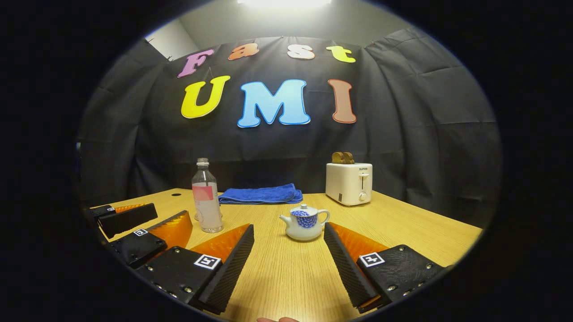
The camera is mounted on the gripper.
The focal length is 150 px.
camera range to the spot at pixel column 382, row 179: 64.5 cm
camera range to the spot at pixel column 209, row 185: 27.4 cm
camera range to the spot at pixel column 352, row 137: 68.2 cm
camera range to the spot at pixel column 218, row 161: 67.2 cm
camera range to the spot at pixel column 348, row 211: 41.7 cm
